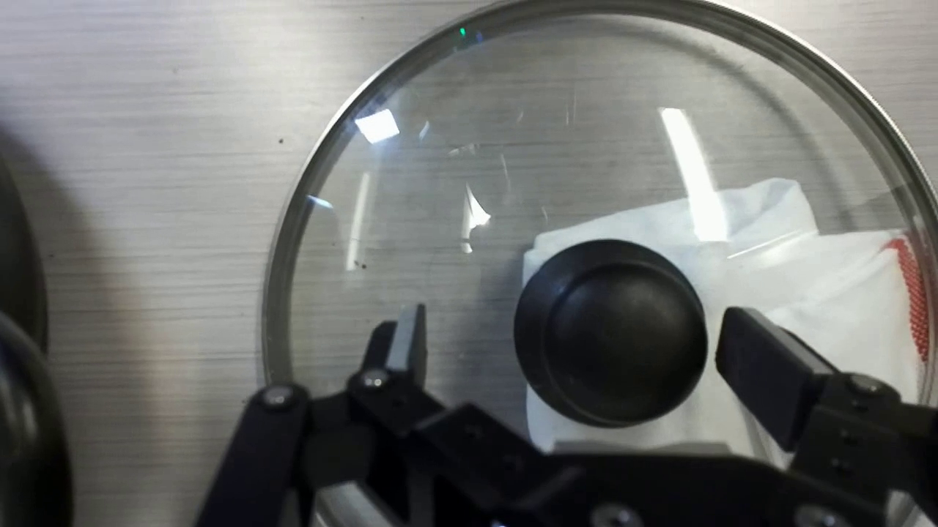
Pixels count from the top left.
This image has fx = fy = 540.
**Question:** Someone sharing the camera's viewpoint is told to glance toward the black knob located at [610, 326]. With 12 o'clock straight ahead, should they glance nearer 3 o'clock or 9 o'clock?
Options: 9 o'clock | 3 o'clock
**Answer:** 3 o'clock

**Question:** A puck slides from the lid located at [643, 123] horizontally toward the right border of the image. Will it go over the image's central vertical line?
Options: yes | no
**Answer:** no

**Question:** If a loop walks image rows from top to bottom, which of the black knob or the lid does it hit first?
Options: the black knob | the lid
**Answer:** the lid

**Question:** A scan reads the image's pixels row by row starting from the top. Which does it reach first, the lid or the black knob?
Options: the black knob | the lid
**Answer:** the lid

